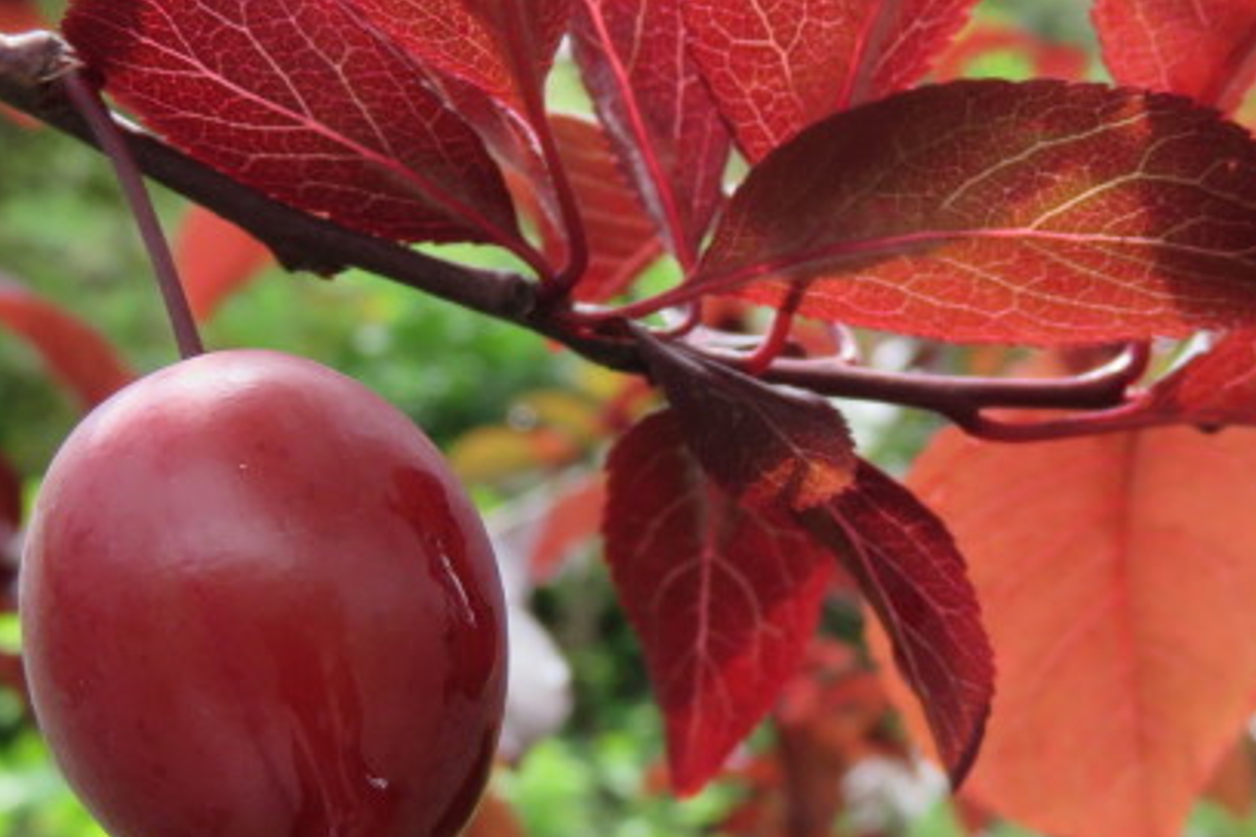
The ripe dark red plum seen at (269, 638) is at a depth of 9.1 centimetres.
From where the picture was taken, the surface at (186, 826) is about 9.1 centimetres away.
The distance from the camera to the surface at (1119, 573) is 13.9 centimetres.
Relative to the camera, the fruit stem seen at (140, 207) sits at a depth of 9.3 centimetres.
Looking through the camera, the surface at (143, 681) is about 9.1 centimetres away.
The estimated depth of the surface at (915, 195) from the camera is 9.2 centimetres.
